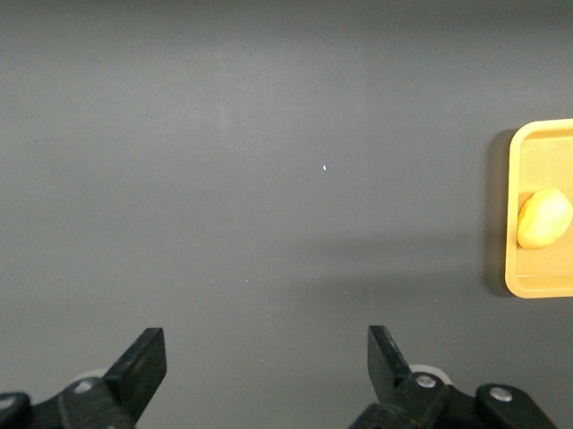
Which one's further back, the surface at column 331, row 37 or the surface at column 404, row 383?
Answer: The surface at column 331, row 37.
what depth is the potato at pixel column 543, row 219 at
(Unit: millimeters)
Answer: 489 mm.
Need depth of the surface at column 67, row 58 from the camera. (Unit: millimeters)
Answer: 516 mm.
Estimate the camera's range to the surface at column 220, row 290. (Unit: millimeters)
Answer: 566 mm.
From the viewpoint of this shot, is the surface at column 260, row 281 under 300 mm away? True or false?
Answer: False.
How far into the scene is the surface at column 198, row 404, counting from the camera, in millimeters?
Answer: 601 mm.
